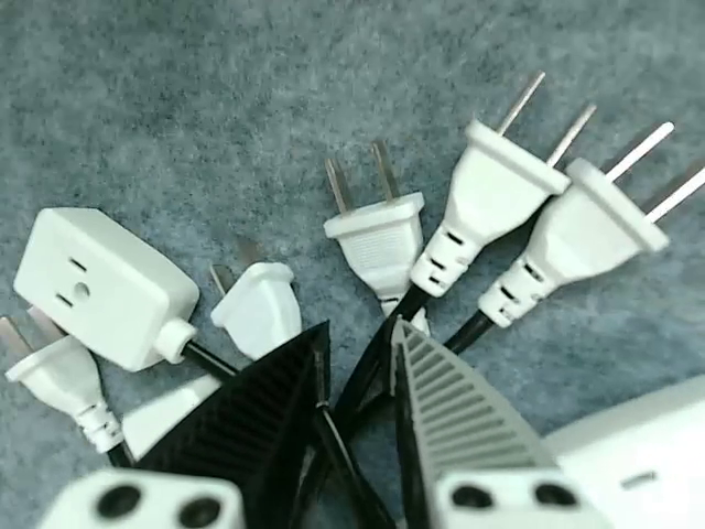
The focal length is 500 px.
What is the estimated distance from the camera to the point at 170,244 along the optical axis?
152 millimetres

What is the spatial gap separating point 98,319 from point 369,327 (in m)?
0.08

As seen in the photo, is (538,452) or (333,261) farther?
(333,261)

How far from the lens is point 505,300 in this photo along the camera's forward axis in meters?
0.12

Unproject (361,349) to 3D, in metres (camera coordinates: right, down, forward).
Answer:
(0.003, 0.025, 0.143)

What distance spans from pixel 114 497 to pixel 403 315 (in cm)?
7.7

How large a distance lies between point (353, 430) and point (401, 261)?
54 millimetres

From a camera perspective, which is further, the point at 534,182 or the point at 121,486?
the point at 534,182

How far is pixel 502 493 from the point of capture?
75mm

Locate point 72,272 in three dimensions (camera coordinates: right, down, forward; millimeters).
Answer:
(-79, 3, 142)

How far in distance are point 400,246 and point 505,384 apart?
0.05 meters

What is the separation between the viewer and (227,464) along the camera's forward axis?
8.5cm

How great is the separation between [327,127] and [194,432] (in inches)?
3.22

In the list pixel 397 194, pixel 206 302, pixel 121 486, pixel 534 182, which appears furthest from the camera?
pixel 206 302

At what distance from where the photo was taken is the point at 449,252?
0.386 ft

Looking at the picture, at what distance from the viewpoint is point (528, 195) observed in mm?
108

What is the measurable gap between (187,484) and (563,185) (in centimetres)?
9.1

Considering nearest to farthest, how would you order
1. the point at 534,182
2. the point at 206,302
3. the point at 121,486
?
the point at 121,486 < the point at 534,182 < the point at 206,302

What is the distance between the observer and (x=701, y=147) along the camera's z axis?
0.11 m

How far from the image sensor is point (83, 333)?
0.14 m

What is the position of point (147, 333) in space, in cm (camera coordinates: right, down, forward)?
(-5.7, 2.0, 14.0)

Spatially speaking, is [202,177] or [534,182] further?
[202,177]

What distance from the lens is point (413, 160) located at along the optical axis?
0.13 metres
